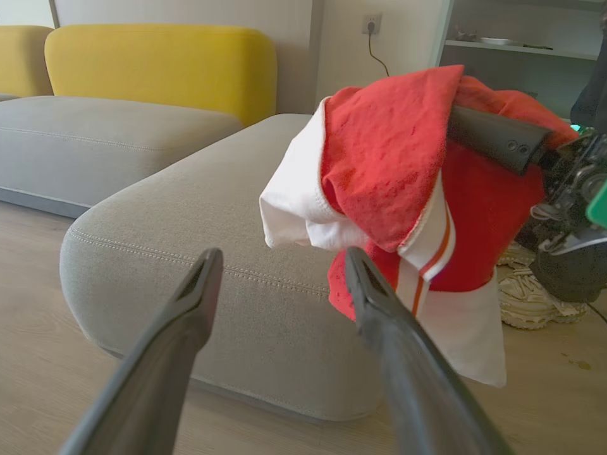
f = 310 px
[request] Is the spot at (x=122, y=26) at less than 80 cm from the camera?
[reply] no
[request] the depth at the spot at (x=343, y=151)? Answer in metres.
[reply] Roughly 0.171 m.
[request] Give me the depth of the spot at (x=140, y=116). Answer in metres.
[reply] That's 1.035 m.
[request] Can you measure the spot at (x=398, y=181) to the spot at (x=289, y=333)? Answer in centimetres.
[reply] I get 31.5 cm.
